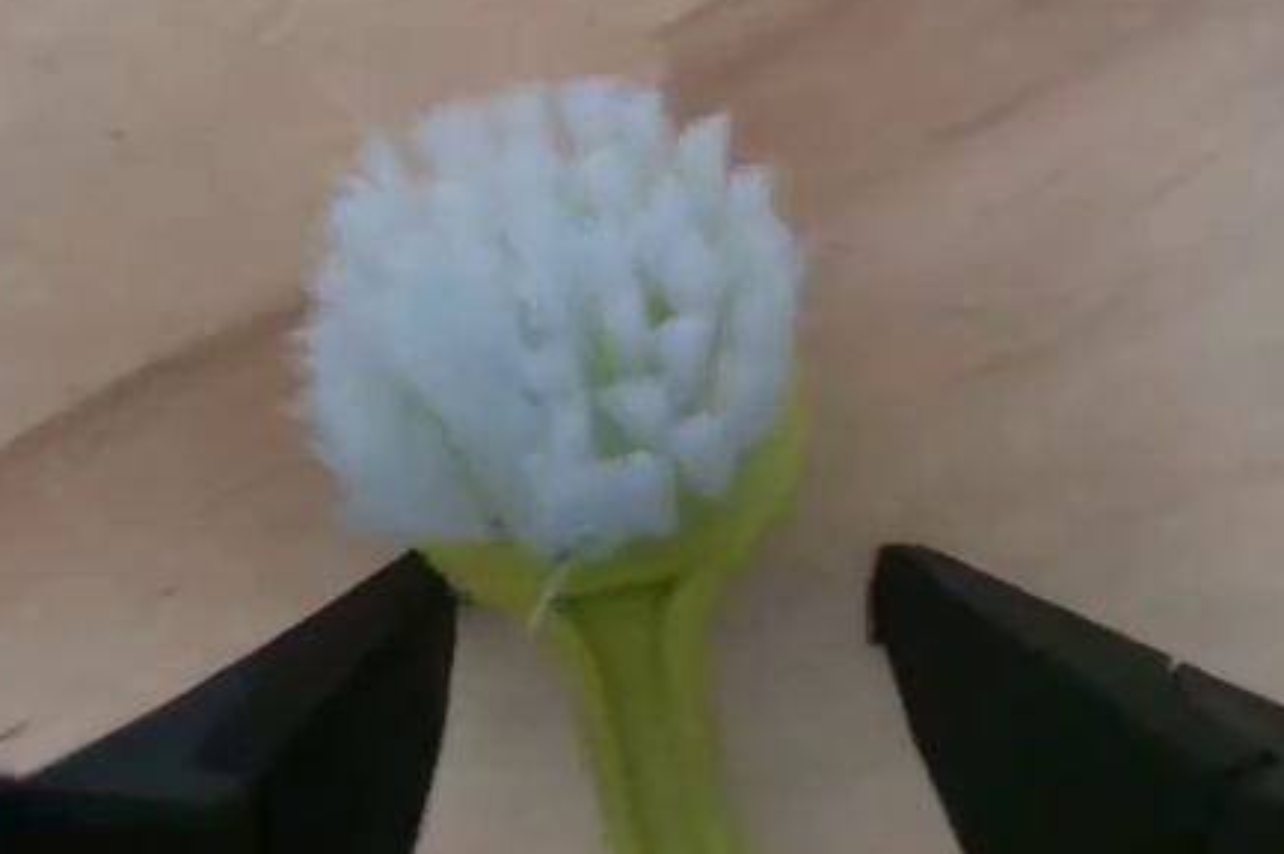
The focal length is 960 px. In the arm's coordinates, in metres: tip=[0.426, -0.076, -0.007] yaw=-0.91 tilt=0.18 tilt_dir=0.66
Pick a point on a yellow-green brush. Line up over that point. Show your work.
Yellow-green brush: at (561, 283)
Spot straight below the gripper: (680, 594)
Offset right in the picture ≈ -0.012 m
Offset up in the picture ≈ 0.035 m
Picture right, in the arm's axes = (cos(yaw), sin(yaw)) = (cos(-0.91), sin(-0.91)) = (0.614, -0.790)
Picture up, in the arm's axes = (-sin(yaw), cos(yaw)) = (0.790, 0.614)
Move = offset right · picture right + offset up · picture up = -0.012 · (0.614, -0.790) + 0.035 · (0.790, 0.614) = (0.020, 0.031) m
Target = tip + move = (0.426, -0.076) + (0.020, 0.031) = (0.446, -0.045) m
Length of the move = √(0.020² + 0.031²) = 0.037 m
Lined up to begin with (within 0.02 m)? 0.037 ≥ 0.02, so no
